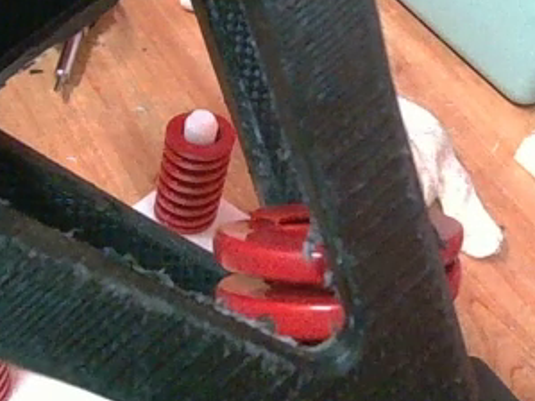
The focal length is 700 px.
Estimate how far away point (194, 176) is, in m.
0.300
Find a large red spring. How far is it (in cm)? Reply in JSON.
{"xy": [201, 138], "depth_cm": 29.3}
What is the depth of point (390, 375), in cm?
6.6
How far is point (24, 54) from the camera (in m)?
0.091
